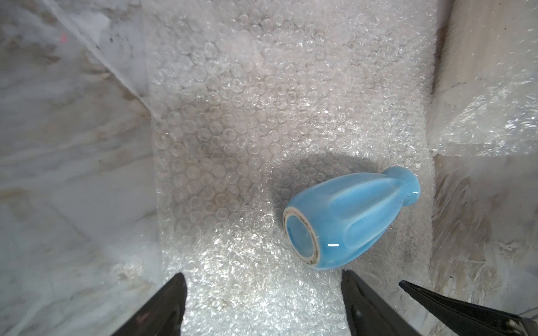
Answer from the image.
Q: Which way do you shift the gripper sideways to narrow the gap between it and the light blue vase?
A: right
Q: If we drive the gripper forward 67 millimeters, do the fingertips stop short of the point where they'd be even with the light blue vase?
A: No
